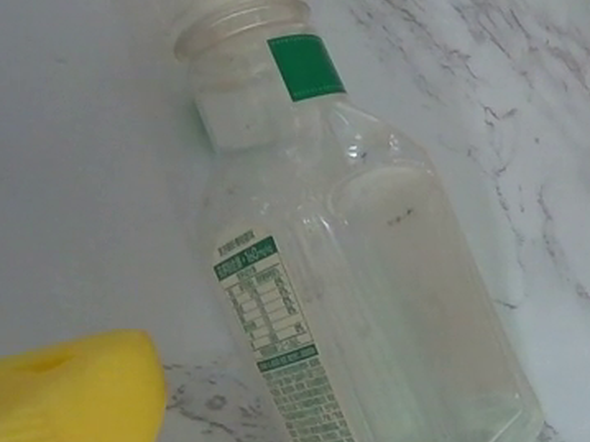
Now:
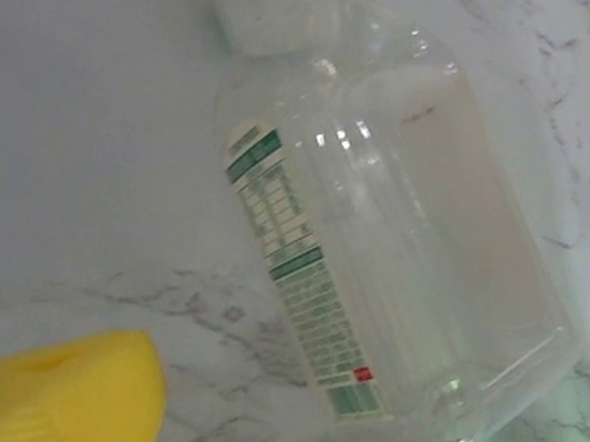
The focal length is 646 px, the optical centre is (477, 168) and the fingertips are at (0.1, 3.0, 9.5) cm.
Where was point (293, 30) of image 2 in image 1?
[281, 138]
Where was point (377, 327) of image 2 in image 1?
[367, 417]
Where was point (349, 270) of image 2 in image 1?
[341, 365]
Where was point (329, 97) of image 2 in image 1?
[319, 204]
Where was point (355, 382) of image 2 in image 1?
out of view
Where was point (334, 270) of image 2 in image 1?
[328, 365]
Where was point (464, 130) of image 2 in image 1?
[439, 227]
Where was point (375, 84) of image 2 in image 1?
[361, 189]
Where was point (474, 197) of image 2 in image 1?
[449, 289]
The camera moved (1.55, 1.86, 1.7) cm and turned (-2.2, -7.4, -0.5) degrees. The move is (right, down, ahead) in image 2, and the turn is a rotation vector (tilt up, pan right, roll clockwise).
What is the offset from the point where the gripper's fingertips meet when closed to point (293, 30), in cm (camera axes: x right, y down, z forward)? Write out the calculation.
Match in image 1: (281, 138)
Lens distortion: small
Without the rotation = (281, 138) rotated by (2.2, 7.4, 0.5) degrees = (369, 113)
Disparity in y = 113 - 30 = 83 px
Pixels from centre = 113 - 168 = -55 px
Depth = (focal length * move down - pixels from centre * move ahead) / disparity = (646 * 1.86 - (-55) * 1.7) / 83 = (1201.56 - (-93.5)) / 83 = 1295.06 / 83 = 15.6 cm
Right of the camera = (x - centre x) * depth / focal length = (293 - 477) * 15.6 / 646 = -4.4 cm
Down from the camera = (y - centre y) * depth / focal length = (30 - 168) * 15.6 / 646 = -3.3 cm
Offset = (right, down, depth) - fingertips = (-4.4, -3.3, 15.6) - (0.1, 3.0, 9.5) = (-4.5, -6.3, 6.1) cm
Is that point where the fingertips would close? no
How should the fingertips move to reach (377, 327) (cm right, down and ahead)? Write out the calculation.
Match in image 1: (367, 417)
Lens distortion: small
Without the rotation = (367, 417) rotated by (2.2, 7.4, 0.5) degrees = (450, 385)
Disparity in x = 450 - 377 = 73 px
Pixels from centre = 450 - 477 = -27 px
Depth = (focal length * move right - pixels from centre * move ahead) / disparity = (646 * 1.55 - (-27) * 1.7) / 73 = (1001.3 - (-45.9)) / 73 = 1047.2 / 73 = 14.3 cm
Right of the camera = (x - centre x) * depth / focal length = (377 - 477) * 14.3 / 646 = -2.2 cm
Down from the camera = (y - centre y) * depth / focal length = (327 - 168) * 14.3 / 646 = 3.5 cm
Offset = (right, down, depth) - fingertips = (-2.2, 3.5, 14.3) - (0.1, 3.0, 9.5) = (-2.3, 0.5, 4.8) cm
Is that point where the fingertips would close? no
